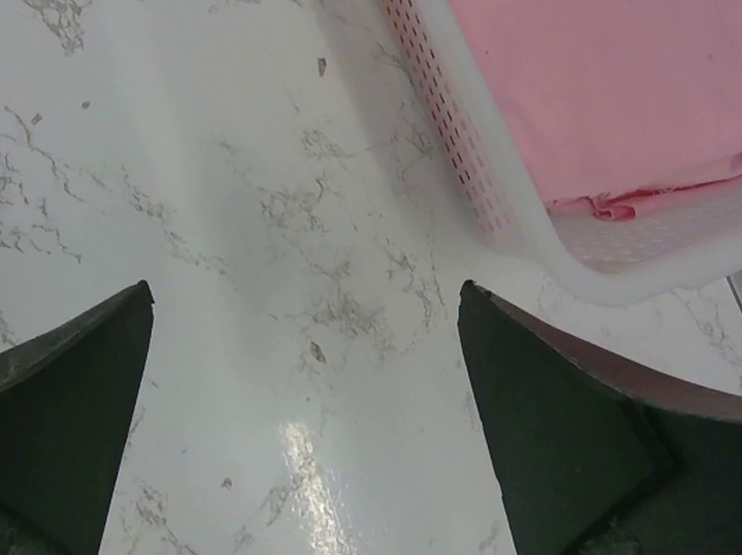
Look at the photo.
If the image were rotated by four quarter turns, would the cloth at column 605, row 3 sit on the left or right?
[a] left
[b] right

b

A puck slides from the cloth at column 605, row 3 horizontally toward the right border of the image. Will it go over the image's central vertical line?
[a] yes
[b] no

b

